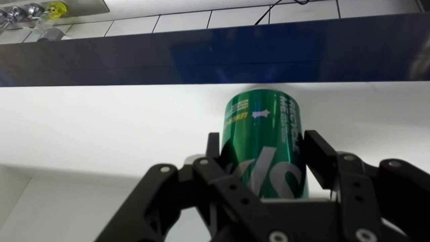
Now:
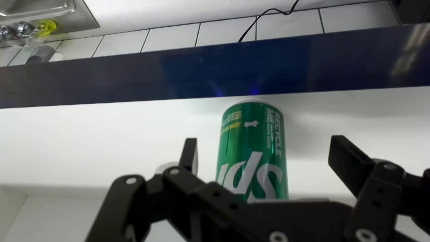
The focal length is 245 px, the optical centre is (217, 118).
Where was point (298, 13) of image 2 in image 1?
[315, 4]
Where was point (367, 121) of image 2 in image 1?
[387, 117]
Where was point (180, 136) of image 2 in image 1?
[185, 126]
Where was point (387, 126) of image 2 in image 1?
[408, 124]
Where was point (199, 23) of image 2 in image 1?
[210, 11]
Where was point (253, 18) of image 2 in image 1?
[267, 7]
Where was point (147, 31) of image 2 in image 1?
[158, 17]
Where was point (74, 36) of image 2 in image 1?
[84, 20]
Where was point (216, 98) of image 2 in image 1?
[223, 85]
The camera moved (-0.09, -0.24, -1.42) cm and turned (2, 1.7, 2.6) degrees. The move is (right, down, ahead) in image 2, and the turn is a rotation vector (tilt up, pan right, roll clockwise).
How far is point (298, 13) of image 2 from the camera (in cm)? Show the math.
Match in image 1: (315, 4)
Lens distortion: small
With the camera's turn undone = (315, 4) rotated by (-2, -1.7, -2.6) degrees = (300, 11)
Disparity in x = 300 - 298 = 2 px, too small to triangulate
Depth: about 82.2 cm
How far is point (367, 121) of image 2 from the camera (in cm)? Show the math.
Match in image 1: (387, 117)
Lens distortion: small
With the camera's turn undone = (387, 117) rotated by (-2, -1.7, -2.6) degrees = (376, 118)
Disparity in x = 376 - 367 = 9 px, too small to triangulate
Depth: about 22.0 cm
